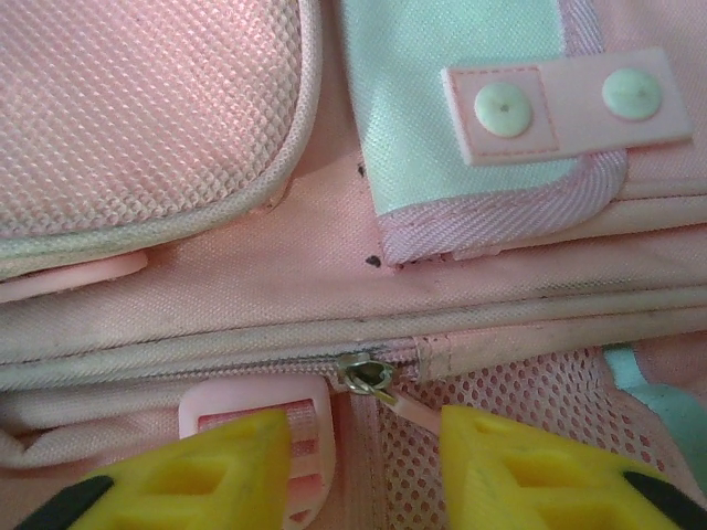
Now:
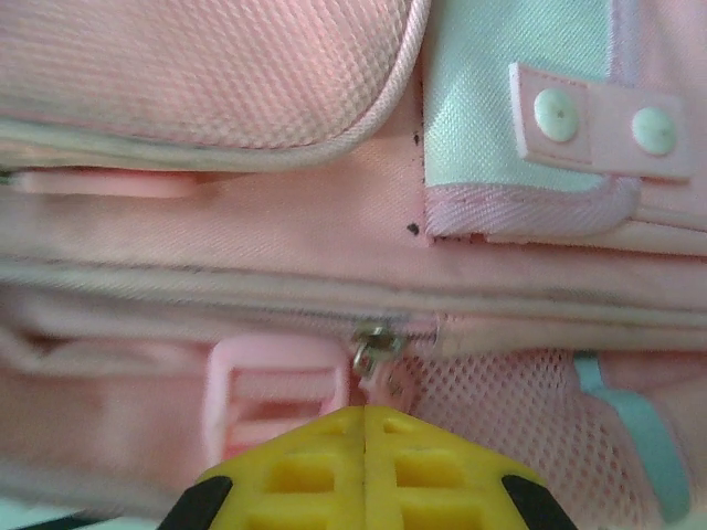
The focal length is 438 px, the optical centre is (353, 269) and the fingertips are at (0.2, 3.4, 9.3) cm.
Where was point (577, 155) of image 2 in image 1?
[538, 144]
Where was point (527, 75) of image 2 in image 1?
[461, 77]
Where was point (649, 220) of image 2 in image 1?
[641, 196]
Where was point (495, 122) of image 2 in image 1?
[431, 135]
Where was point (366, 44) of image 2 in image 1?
[262, 89]
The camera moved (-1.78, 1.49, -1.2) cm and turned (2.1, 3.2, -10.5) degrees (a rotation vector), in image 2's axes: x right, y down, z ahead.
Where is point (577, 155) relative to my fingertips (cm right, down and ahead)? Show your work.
Match in image 1: (538, 144)
Lens distortion: small
With the camera's turn undone = (538, 144) rotated by (-2.1, -3.2, 10.5) degrees = (526, 196)
Disparity in x = 526 - 577 = -51 px
Pixels from centre = 526 - 353 = 173 px
Depth = (focal length × move right - pixels from centre × move ahead) / disparity = (438 × (-1.78) - 173 × (-1.2)) / (-51) = (-779.64 - (-207.6)) / (-51) = -572.04 / (-51) = 11.2 cm
Right of the camera = (x - centre x) × depth / focal length = (577 - 353) × 11.2 / 438 = 5.7 cm
Down from the camera = (y - centre y) × depth / focal length = (155 - 269) × 11.2 / 438 = -2.9 cm
From the fingertips = (right, down, depth) - fingertips = (5.7, -2.9, 11.2) - (0.2, 3.4, 9.3) = (5.5, -6.3, 1.9) cm
Between the fingers? no
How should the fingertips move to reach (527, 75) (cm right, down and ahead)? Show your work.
Match in image 1: (461, 77)
Lens distortion: small
With the camera's turn undone = (461, 77) rotated by (-2.1, -3.2, 10.5) degrees = (465, 118)
Disparity in x = 465 - 527 = -62 px
Pixels from centre = 465 - 353 = 112 px
Depth = (focal length × move right - pixels from centre × move ahead) / disparity = (438 × (-1.78) - 112 × (-1.2)) / (-62) = (-779.64 - (-134.4)) / (-62) = -645.24 / (-62) = 10.4 cm
Right of the camera = (x - centre x) × depth / focal length = (527 - 353) × 10.4 / 438 = 4.1 cm
Down from the camera = (y - centre y) × depth / focal length = (75 - 269) × 10.4 / 438 = -4.6 cm
From the fingertips = (right, down, depth) - fingertips = (4.1, -4.6, 10.4) - (0.2, 3.4, 9.3) = (3.9, -8.0, 1.1) cm
Between the fingers? no
